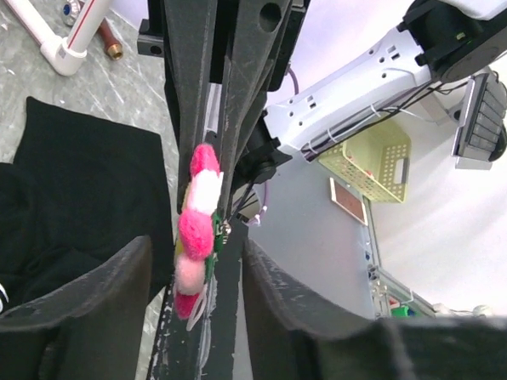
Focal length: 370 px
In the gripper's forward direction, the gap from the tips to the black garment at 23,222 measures 138 mm.
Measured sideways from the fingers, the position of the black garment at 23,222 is 188 mm to the left.
